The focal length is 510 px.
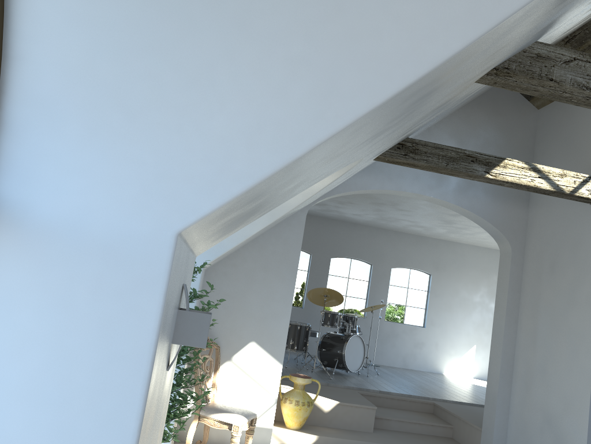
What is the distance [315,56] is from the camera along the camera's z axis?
1.33 metres

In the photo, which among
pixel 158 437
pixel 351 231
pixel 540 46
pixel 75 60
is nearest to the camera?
pixel 75 60

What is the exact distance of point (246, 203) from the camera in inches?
65.7

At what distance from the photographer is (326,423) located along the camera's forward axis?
20.9 ft

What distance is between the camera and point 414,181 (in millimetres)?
6151

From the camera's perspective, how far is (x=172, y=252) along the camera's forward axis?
53.1 inches

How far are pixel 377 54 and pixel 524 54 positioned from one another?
195 cm

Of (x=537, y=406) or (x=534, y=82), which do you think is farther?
(x=537, y=406)

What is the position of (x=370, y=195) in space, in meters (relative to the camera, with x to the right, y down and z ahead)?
(1.21, -0.43, 8.19)

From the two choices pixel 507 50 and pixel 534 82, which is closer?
pixel 507 50

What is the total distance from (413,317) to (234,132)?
10.7m

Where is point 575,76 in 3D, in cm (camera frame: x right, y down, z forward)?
(159, -83, 292)

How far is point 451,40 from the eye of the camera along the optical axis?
1326 millimetres

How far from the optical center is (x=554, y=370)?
211 inches

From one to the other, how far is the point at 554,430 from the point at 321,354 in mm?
4189

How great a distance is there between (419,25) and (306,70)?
31cm

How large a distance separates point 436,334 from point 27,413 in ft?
35.9

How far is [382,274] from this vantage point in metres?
11.3

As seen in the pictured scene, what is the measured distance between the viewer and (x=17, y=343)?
1264 mm

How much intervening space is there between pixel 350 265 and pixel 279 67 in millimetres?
10155

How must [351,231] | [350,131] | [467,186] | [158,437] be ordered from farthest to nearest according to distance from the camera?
[351,231], [467,186], [158,437], [350,131]

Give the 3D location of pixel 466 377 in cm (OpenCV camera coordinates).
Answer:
(379, 343, 1133)

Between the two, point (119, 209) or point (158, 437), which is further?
point (158, 437)
